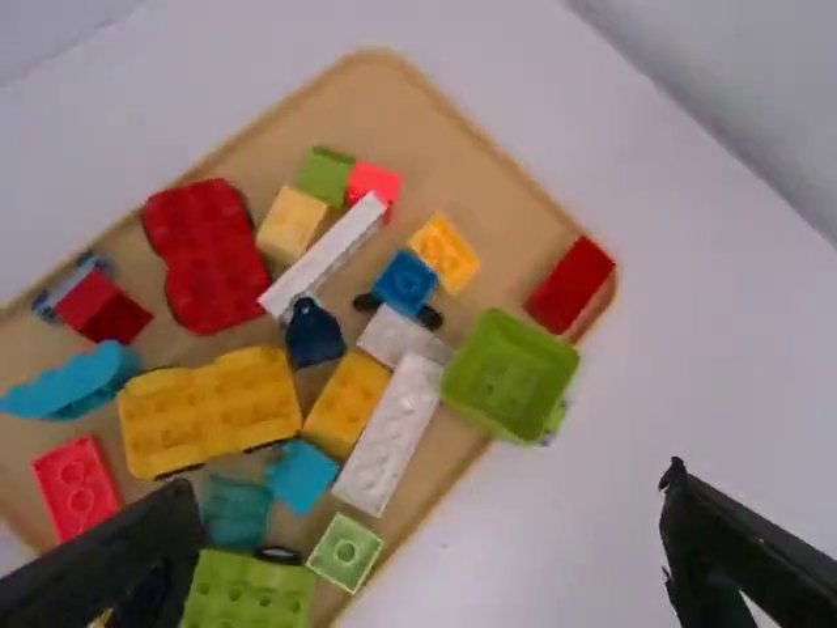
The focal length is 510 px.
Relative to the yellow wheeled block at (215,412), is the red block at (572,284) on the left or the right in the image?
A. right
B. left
A
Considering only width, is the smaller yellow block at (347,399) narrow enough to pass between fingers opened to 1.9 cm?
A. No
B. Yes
A
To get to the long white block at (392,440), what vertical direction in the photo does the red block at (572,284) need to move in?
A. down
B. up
A
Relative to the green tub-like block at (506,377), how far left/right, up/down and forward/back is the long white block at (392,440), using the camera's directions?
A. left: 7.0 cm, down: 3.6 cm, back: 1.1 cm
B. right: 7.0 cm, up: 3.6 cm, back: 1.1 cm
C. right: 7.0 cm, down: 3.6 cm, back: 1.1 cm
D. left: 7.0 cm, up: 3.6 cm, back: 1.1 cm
A
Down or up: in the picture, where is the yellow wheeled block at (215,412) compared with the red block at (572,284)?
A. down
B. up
A
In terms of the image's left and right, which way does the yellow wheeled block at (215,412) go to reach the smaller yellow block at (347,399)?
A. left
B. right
B
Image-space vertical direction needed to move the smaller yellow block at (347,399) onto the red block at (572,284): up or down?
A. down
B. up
B
